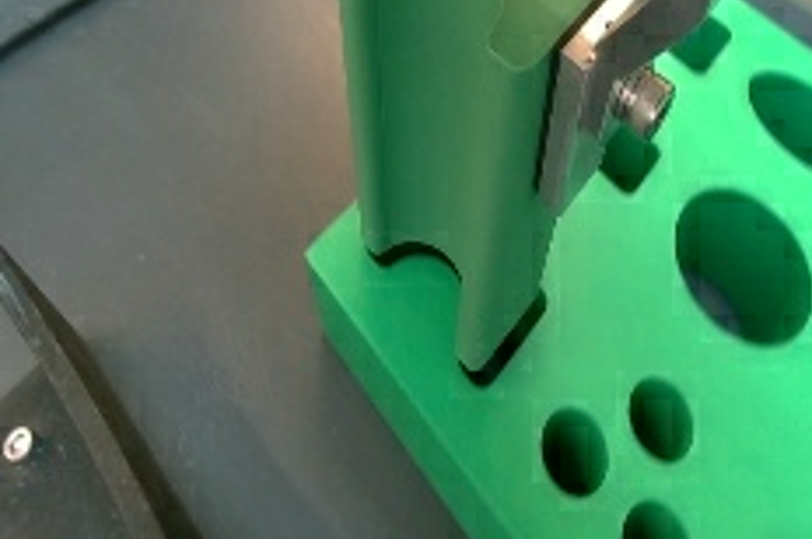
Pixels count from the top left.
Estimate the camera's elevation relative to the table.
225 mm.
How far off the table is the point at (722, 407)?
49 mm.
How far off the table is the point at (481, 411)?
49 mm.
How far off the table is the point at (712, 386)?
49 mm.
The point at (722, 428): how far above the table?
49 mm.
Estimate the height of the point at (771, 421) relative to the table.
49 mm.
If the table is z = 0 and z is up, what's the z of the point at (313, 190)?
0 mm.
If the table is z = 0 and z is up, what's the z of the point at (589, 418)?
48 mm.
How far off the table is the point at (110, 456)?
57 mm.
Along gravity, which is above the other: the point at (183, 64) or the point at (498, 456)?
The point at (498, 456).
